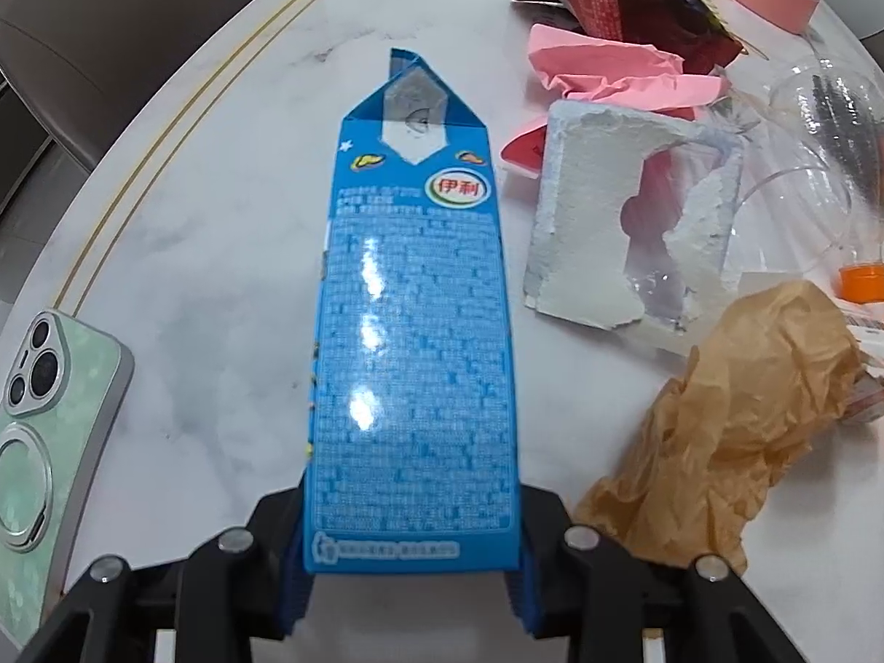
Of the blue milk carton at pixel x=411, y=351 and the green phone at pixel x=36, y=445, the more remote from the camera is the green phone.
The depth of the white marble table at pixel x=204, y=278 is 0.175 m.
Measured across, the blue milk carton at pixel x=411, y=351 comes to 0.038 m.
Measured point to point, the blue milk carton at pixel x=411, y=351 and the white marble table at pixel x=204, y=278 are 0.129 m apart.
